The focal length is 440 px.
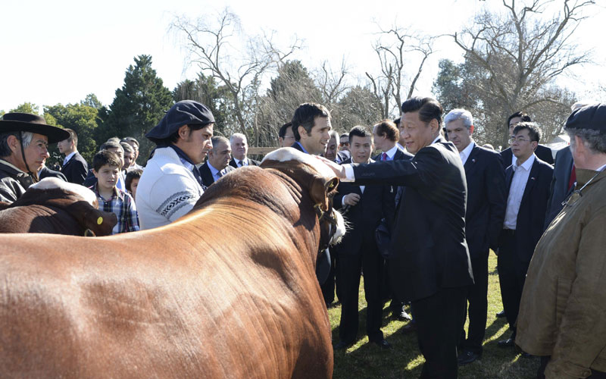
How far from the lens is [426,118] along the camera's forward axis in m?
3.69

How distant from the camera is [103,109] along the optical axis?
41594 mm

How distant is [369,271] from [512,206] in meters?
2.11

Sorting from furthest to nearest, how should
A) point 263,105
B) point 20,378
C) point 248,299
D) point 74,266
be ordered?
point 263,105, point 248,299, point 74,266, point 20,378

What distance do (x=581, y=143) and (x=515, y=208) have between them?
352cm

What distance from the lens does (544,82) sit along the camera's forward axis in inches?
915

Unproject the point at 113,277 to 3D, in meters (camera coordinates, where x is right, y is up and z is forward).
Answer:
(-0.46, -0.21, 1.07)

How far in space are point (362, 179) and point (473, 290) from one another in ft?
9.25

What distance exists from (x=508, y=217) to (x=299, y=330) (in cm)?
492

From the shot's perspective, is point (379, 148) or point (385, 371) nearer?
point (385, 371)

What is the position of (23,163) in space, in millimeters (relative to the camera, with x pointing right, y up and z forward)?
(-2036, 191, 3221)

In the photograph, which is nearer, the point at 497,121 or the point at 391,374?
the point at 391,374

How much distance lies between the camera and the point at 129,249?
1.22m

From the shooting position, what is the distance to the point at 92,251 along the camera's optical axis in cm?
112

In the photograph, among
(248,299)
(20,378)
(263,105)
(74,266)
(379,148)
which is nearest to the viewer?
(20,378)

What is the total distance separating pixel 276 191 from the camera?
206 centimetres

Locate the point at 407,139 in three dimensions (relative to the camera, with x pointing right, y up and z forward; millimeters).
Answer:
(894, 429, 3764)

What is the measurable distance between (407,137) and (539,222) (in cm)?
290

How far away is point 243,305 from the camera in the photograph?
1.43 m

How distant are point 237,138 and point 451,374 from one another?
19.4 feet

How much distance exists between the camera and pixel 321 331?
6.03 feet

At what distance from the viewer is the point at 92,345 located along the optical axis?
0.97 m
